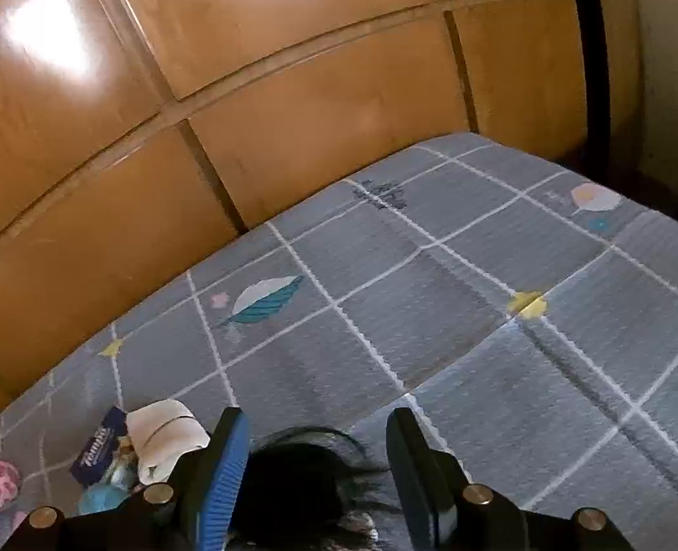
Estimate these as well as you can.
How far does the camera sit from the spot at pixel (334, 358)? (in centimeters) 28.3 centimeters
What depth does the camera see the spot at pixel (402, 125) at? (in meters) 0.518 meters
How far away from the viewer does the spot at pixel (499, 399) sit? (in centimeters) 21.8 centimeters
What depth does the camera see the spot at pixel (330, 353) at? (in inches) 11.3 inches
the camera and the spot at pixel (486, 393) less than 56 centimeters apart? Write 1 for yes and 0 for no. 1
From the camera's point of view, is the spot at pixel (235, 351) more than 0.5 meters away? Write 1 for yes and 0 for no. 0
